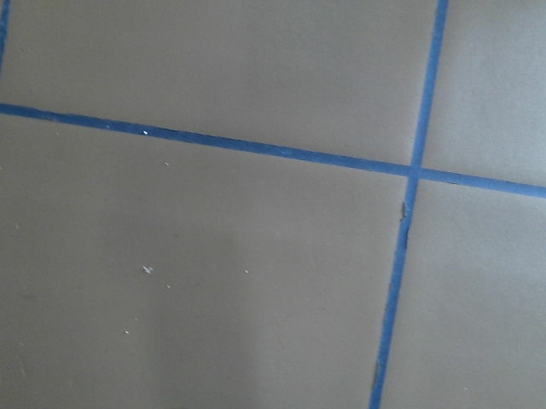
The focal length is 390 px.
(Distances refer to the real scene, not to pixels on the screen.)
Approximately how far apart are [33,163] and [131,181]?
0.298 feet

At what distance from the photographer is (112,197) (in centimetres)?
35.9

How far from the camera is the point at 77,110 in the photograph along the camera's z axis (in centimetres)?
36.0

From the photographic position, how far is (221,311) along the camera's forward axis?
35.9 cm

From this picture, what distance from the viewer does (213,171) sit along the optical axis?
360mm

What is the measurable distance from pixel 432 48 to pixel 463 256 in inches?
7.59

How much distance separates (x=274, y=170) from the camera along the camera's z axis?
360mm

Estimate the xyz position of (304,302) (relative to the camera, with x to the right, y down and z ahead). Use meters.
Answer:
(0.028, 0.091, 0.360)

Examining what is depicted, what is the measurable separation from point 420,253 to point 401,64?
17.4 cm

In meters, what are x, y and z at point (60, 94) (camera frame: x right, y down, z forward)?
(-0.195, -0.100, 0.360)

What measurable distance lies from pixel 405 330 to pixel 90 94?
14.16 inches

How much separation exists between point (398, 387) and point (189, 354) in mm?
193

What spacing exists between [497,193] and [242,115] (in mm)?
245

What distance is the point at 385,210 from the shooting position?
0.361 meters

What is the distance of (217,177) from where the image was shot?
1.181 feet

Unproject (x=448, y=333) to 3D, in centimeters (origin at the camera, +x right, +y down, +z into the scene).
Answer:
(15.9, 11.9, 36.0)

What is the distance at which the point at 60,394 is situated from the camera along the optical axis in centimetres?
35.8

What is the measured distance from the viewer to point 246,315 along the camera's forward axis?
0.360 metres
